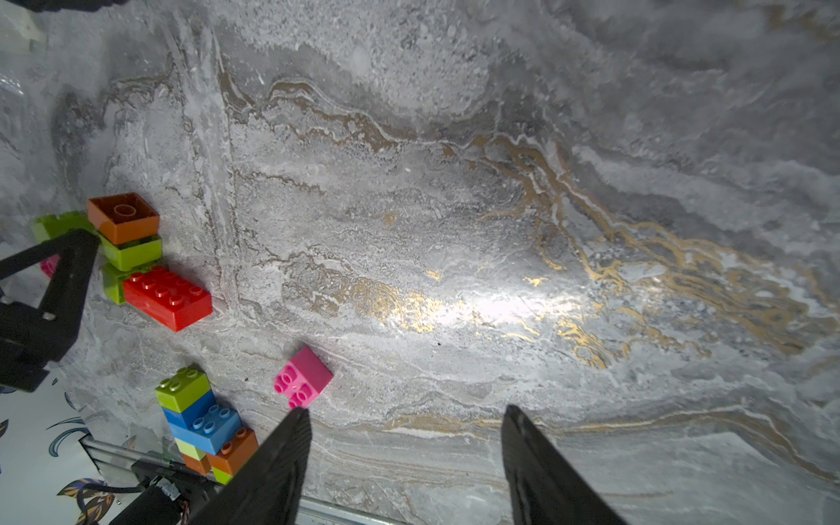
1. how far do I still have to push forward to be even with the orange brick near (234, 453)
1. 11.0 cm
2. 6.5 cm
1
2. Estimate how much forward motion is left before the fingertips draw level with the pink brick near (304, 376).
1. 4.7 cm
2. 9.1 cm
2
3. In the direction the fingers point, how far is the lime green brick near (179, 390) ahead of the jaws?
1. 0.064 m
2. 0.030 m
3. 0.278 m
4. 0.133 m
4
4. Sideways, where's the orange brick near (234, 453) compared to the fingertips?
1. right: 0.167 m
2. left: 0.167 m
2
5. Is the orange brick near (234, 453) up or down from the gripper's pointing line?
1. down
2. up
1
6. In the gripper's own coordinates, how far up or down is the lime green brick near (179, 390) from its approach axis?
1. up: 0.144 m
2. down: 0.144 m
2
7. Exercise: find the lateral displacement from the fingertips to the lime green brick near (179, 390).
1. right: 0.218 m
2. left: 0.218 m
2
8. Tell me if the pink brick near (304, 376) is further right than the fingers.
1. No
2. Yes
1
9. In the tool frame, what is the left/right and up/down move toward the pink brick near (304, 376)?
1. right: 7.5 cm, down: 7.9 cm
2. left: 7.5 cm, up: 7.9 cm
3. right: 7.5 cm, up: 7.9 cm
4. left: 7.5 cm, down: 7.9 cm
4
